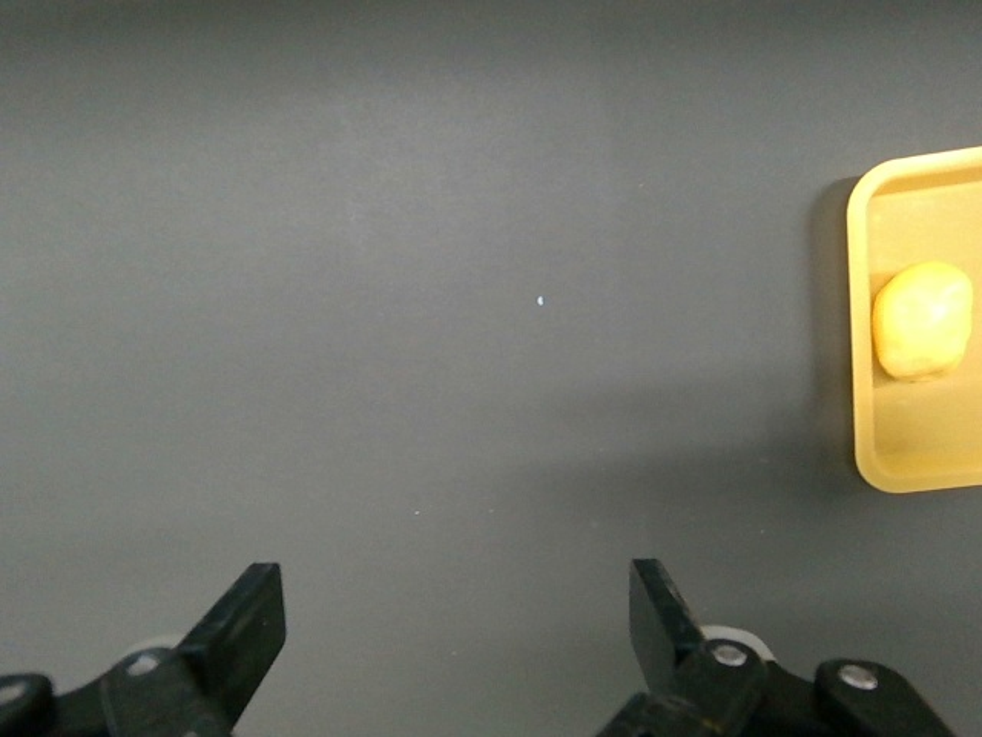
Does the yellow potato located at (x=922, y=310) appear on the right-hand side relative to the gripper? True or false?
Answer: true
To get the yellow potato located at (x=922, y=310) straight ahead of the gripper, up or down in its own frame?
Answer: up
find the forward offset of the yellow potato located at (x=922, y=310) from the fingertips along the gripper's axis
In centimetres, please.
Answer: 27.9
